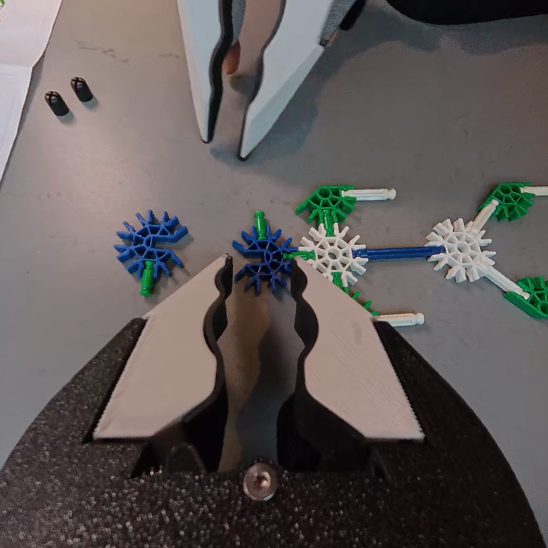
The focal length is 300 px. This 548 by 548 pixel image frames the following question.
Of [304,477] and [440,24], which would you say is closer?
[304,477]

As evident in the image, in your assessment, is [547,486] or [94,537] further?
[547,486]

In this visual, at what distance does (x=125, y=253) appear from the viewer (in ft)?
0.494

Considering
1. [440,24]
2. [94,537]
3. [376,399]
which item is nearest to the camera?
[94,537]

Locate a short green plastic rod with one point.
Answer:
(295, 255)

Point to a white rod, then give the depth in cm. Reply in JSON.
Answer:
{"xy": [372, 194], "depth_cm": 18.1}

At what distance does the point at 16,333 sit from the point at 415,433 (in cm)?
17.0

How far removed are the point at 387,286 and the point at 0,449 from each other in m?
0.198

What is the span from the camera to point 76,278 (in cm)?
15.0

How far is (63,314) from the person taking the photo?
5.63 inches

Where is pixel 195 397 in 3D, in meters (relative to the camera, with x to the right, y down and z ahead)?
(-0.019, 0.029, 0.069)

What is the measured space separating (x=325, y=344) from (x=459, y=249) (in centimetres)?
13.8

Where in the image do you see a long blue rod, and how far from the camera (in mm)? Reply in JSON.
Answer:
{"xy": [395, 252], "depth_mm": 170}

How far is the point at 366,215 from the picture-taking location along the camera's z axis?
0.597 ft

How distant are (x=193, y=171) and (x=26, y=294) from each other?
109 mm

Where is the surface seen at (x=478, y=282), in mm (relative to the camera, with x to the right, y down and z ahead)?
(117, 5, 175)

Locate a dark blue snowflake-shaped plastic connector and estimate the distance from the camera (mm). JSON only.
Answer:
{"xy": [256, 243], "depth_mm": 161}

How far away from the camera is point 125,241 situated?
15.9cm

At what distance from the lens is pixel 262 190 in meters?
0.180

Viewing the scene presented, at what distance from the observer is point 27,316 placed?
0.141 m

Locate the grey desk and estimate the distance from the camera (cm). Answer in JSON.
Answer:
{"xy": [411, 109], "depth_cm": 21.4}

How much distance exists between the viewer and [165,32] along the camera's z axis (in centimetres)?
21.2
